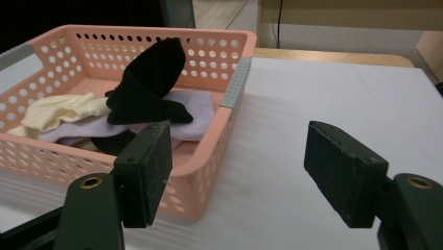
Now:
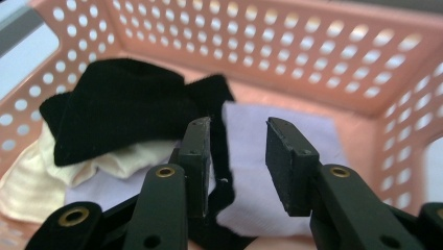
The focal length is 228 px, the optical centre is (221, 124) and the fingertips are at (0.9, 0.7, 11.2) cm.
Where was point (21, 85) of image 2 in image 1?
[13, 88]
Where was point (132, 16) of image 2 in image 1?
[93, 52]
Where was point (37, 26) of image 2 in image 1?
[29, 54]
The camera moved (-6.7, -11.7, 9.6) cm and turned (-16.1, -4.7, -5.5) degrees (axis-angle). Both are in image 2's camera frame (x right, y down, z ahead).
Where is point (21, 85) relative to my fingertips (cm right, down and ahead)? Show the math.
Same point in image 1: (13, 88)
Lens distortion: small
Without the rotation = (13, 88) rotated by (16.1, 4.7, 5.5) degrees = (34, 2)
Parallax in y = 2 - 85 = -83 px
Pixels from centre = 2 - 124 = -122 px
Depth = (focal length × move down - pixels from centre × move ahead) / parallax = (228 × (-11.7) - (-122) × 9.6) / (-83) = (-2667.6 - (-1171.2)) / (-83) = -1496.4 / (-83) = 18.0 cm
Right of the camera = (x - centre x) × depth / focal length = (21 - 221) × 18.0 / 228 = -15.8 cm
Down from the camera = (y - centre y) × depth / focal length = (85 - 124) × 18.0 / 228 = -3.1 cm
Offset = (right, down, depth) - fingertips = (-15.8, -3.1, 18.0) - (0.9, 0.7, 11.2) = (-16.7, -3.8, 6.8) cm
Between the fingers? no
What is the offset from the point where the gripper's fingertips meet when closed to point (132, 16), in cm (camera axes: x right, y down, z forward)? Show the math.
Same point in image 1: (93, 52)
Lens distortion: small
Without the rotation = (93, 52) rotated by (16.1, 4.7, 5.5) degrees = (111, -35)
Parallax in y = -35 - 16 = -51 px
Pixels from centre = -35 - 124 = -159 px
Depth = (focal length × move down - pixels from centre × move ahead) / parallax = (228 × (-11.7) - (-159) × 9.6) / (-51) = (-2667.6 - (-1526.4)) / (-51) = -1141.2 / (-51) = 22.4 cm
Right of the camera ≈ -8.8 cm
Down from the camera ≈ -10.8 cm
Offset = (right, down, depth) - fingertips = (-8.8, -10.8, 22.4) - (0.9, 0.7, 11.2) = (-9.7, -11.5, 11.2) cm
Between the fingers? no
